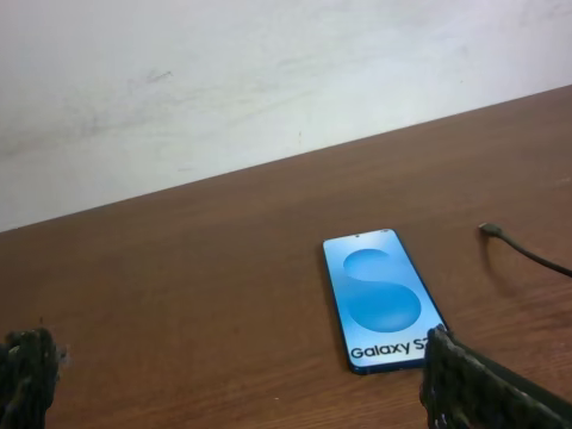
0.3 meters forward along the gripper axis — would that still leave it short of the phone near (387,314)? No
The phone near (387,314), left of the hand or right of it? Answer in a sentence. Relative to the end effector, the phone near (387,314) falls on the right.
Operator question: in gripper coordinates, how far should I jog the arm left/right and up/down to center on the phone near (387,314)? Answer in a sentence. To line the gripper up with the phone near (387,314) in its own frame, it should move 0.111 meters right and 0.132 meters down.
